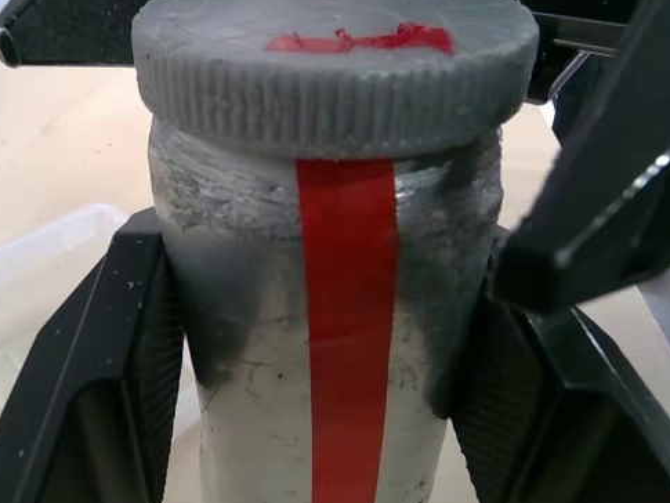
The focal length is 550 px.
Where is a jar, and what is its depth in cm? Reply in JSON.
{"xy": [329, 319], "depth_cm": 6.2}
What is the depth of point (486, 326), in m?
0.069
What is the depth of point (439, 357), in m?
0.068
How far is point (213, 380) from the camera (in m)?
0.075
